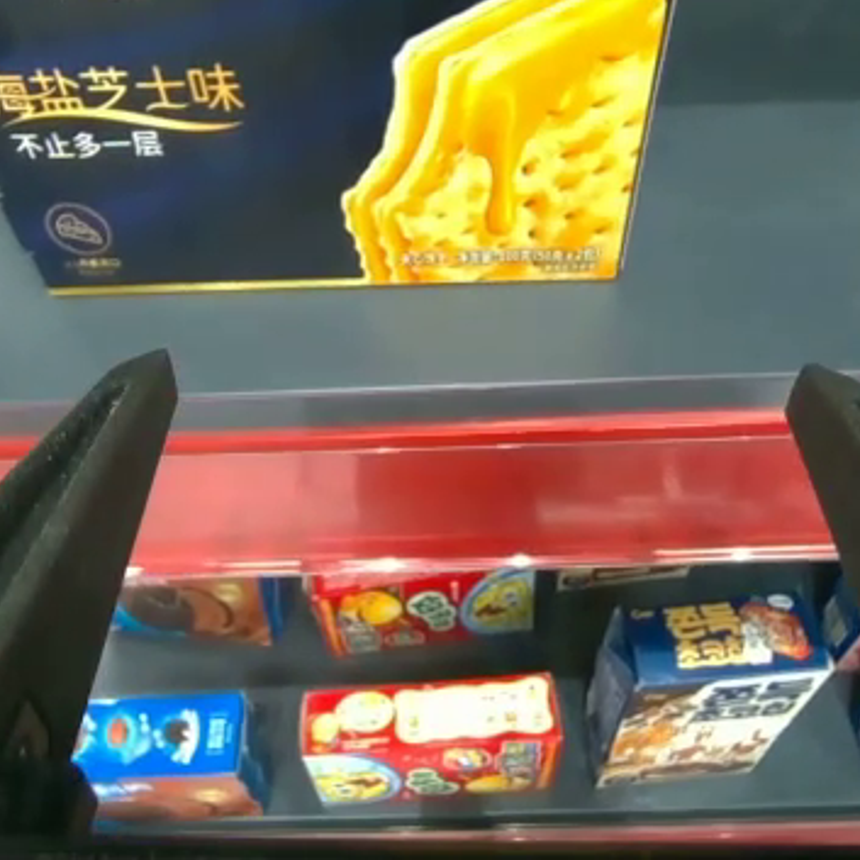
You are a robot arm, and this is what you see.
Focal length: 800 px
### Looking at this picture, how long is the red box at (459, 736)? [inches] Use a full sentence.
Based on the photo, the length of the red box at (459, 736) is estimated at 5.7 in.

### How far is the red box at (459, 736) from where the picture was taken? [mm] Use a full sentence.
Seen from the camera, the red box at (459, 736) lies at a depth of 451 mm.

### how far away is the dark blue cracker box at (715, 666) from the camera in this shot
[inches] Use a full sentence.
The z-distance from the camera to the dark blue cracker box at (715, 666) is 16.0 in.

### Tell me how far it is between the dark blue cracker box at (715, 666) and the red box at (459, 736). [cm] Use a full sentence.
A string stretched from the dark blue cracker box at (715, 666) to the red box at (459, 736) would measure 14.6 cm.

